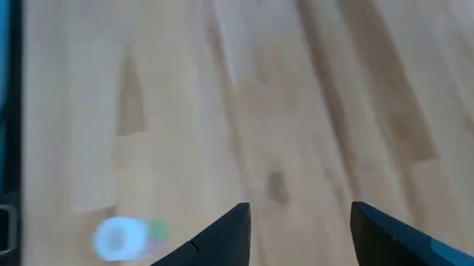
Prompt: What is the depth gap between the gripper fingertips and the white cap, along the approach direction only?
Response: 0.089 meters

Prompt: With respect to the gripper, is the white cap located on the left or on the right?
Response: left

